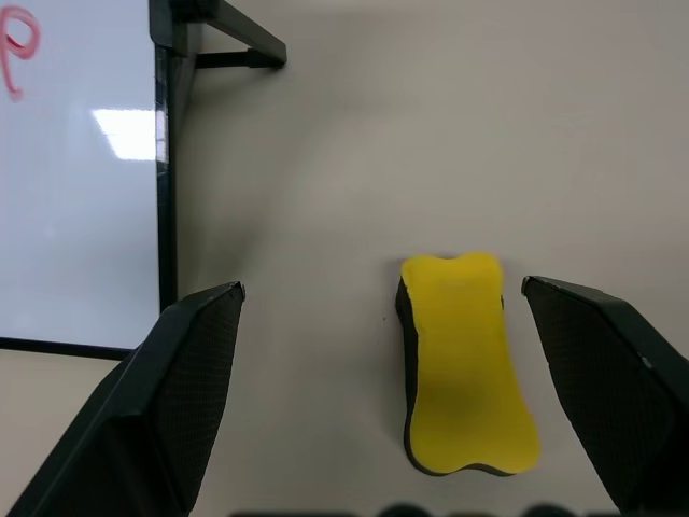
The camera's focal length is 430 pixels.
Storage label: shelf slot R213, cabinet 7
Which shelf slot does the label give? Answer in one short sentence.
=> The label gives shelf slot R213.
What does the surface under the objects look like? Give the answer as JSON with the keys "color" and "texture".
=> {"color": "beige-grey", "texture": "smooth and plain"}
Camera distance of the spot at (x=516, y=264) (centimeters)? No need to be exact. Digits only.
=> 17
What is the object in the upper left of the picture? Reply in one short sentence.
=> It is a whiteboard with a black frame and a red marker stroke on it.
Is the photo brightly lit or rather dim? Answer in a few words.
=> Rather dim, with soft shadows.
